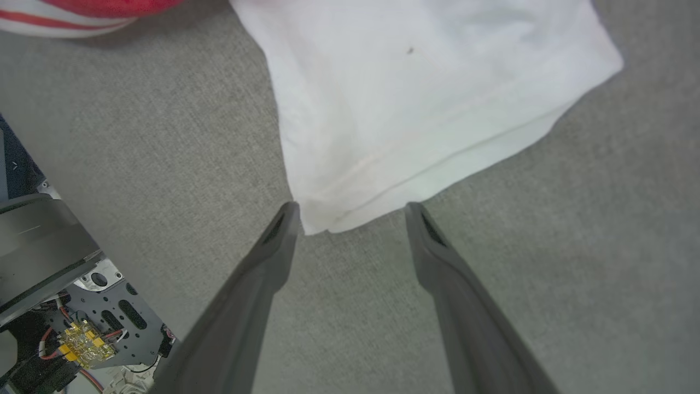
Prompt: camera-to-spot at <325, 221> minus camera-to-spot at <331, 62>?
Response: around 2.0 cm

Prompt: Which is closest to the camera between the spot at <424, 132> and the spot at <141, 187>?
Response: the spot at <424, 132>

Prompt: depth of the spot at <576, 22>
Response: around 9.5 cm

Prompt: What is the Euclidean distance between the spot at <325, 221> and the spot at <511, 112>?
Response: around 8.9 cm

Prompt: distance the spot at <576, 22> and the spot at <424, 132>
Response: around 6.9 cm

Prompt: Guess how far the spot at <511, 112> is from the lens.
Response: around 10.4 cm

